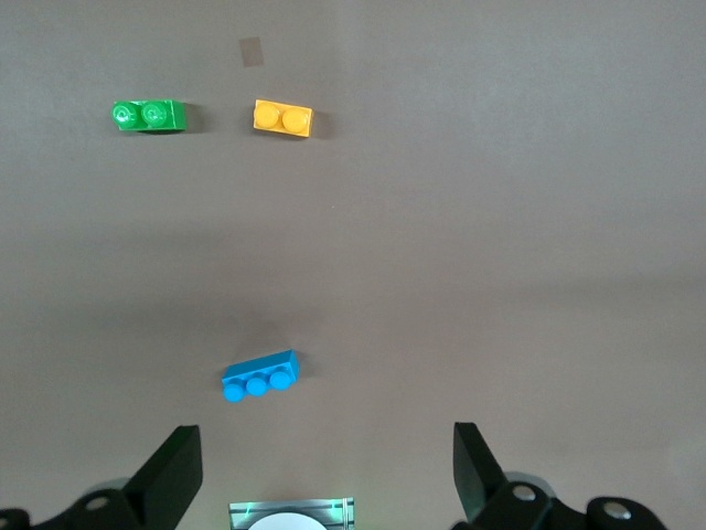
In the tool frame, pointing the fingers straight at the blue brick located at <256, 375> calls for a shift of 12 centimeters to the left and 11 centimeters down.
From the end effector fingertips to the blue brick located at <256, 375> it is 42 centimeters.
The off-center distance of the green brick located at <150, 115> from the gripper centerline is 21 centimeters to the left.
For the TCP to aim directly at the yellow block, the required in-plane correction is 8 centimeters to the left and 20 centimeters up.
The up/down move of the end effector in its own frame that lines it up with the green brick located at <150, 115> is 20 centimeters up.
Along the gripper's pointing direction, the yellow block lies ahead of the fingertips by 33 centimeters.
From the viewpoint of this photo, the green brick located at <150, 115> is 46 centimeters away.
